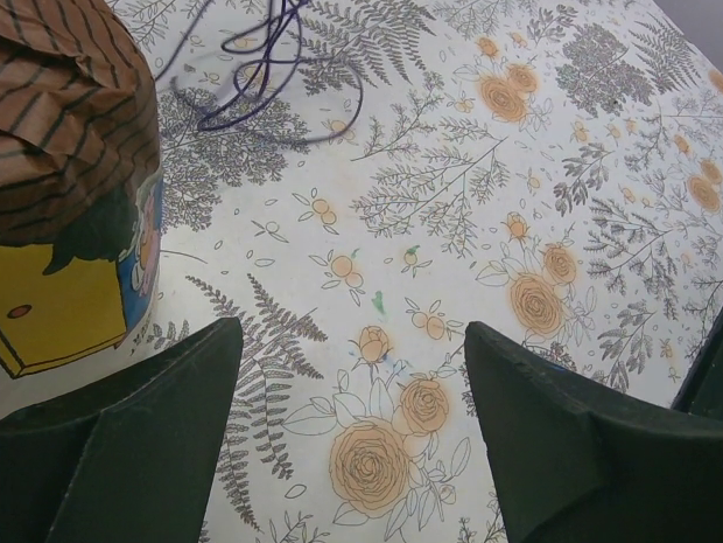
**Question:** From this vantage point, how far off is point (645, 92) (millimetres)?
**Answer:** 455 millimetres

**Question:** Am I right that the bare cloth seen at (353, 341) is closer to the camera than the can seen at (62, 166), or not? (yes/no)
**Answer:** No

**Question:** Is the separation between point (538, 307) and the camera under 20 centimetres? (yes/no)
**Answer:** No

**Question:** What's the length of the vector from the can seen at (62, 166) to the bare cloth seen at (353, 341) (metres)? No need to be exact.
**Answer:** 0.17 metres

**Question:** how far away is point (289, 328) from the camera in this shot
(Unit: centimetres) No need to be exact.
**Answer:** 22 centimetres

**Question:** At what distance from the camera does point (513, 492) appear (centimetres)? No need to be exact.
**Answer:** 10 centimetres

